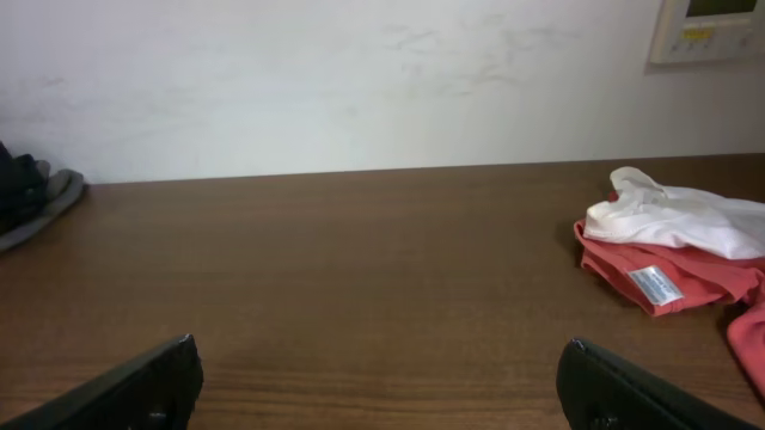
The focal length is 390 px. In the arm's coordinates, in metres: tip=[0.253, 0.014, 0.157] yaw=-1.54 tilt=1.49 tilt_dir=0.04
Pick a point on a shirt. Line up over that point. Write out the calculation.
Shirt: pixel (679, 272)
Where the gripper would land: below the picture
Offset right in the picture ≈ 0.249 m
Offset up in the picture ≈ 0.200 m
Picture right, in the arm's axes = (cos(yaw), sin(yaw)) = (cos(-1.54), sin(-1.54)) = (0.031, -1.000)
Picture up, in the arm's axes = (-sin(yaw), cos(yaw)) = (1.000, 0.031)
Move = offset right · picture right + offset up · picture up = 0.249 · (0.031, -1.000) + 0.200 · (1.000, 0.031) = (0.208, -0.243) m
Target = tip + move = (0.253, 0.014) + (0.208, -0.243) = (0.461, -0.229) m
Distance to move = √(0.208² + (-0.243)²) = 0.320 m
Lined up before moving (within 0.02 m)? 0.320 ≥ 0.02, so no
